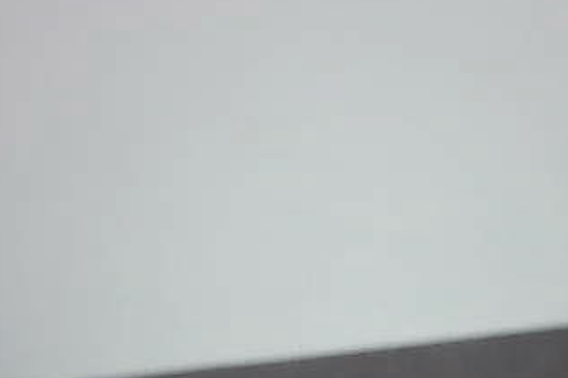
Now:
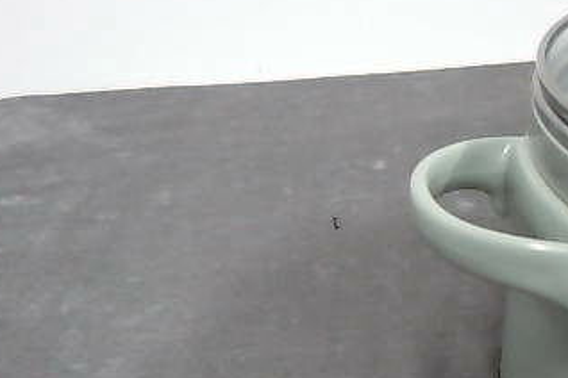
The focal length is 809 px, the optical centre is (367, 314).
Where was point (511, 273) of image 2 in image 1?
out of view
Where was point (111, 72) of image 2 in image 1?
[171, 358]
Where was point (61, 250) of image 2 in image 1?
out of view
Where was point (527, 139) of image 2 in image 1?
out of view
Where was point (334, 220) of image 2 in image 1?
out of view
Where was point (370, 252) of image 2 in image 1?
out of view
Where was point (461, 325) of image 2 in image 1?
out of view
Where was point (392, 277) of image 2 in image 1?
out of view
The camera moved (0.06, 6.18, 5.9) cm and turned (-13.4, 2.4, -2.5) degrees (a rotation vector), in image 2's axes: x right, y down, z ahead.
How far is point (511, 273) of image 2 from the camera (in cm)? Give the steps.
Same point in image 1: out of view, so can't triangulate
Depth ≈ 18.5 cm
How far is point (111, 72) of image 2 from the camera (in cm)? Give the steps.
Same point in image 1: (171, 358)
Lens distortion: small
Corrected for the turn = (171, 358) rotated by (13.4, -2.4, 2.5) degrees = (134, 157)
Disparity in y = 157 - 72 = 85 px
Pixels from centre = 157 - 314 = -157 px
Depth = (focal length · move down - pixels from centre · move ahead) / disparity = (809 · 6.18 - (-157) · 5.9) / 85 = (4999.62 - (-926.3)) / 85 = 5925.92 / 85 = 69.7 cm
